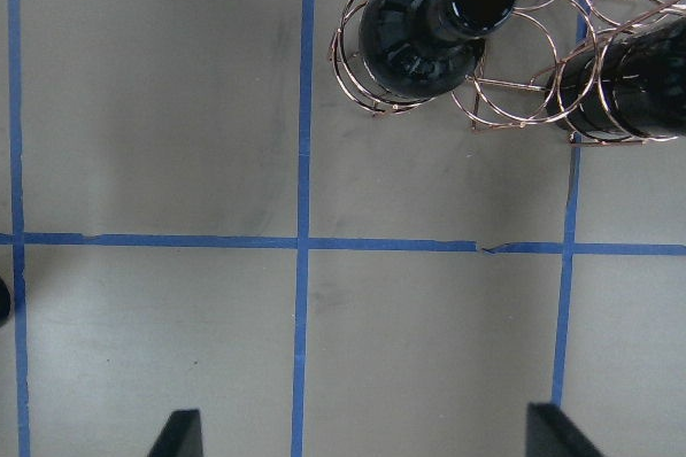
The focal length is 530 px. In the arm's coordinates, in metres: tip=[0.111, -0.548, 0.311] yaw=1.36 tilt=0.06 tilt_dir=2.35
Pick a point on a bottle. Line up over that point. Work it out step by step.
Bottle: at (426, 21)
Spot straight below the gripper: (324, 272)
Error right in the picture: about 0.041 m
Error up in the picture: about 0.147 m
Picture right, in the arm's axes = (cos(yaw), sin(yaw)) = (cos(1.36), sin(1.36)) = (0.209, 0.978)
Picture up, in the arm's axes = (-sin(yaw), cos(yaw)) = (-0.978, 0.209)
Move = error right * picture right + error up * picture up = 0.041 * (0.209, 0.978) + 0.147 * (-0.978, 0.209) = (-0.135, 0.071) m
Target = tip + move = (0.111, -0.548) + (-0.135, 0.071) = (-0.024, -0.477) m
Distance to move = sqrt((-0.135)^2 + 0.071^2) = 0.153 m
Lined up before the move (within 0.02 m)? 0.153 >= 0.02, so no
